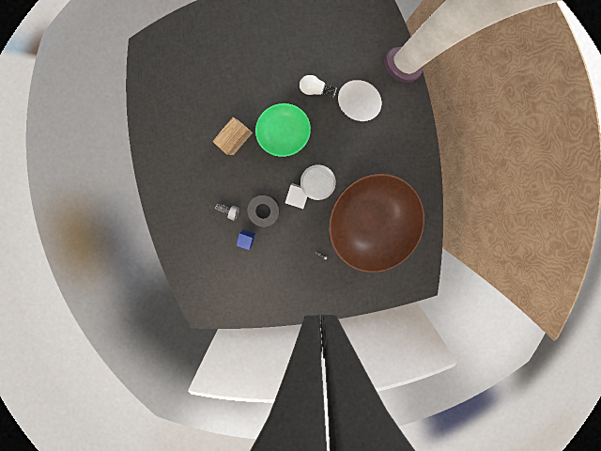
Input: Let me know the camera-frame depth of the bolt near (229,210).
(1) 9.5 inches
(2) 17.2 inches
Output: (2)
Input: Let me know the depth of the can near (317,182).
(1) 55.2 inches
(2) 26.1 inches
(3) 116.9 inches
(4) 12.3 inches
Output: (4)
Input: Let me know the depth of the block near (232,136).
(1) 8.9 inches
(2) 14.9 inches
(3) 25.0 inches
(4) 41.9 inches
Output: (2)
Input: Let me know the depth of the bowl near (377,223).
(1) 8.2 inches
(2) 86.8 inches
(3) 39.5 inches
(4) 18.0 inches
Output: (4)
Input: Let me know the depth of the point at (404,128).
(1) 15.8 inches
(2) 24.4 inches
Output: (1)
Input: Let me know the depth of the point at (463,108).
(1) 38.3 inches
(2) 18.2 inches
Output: (2)
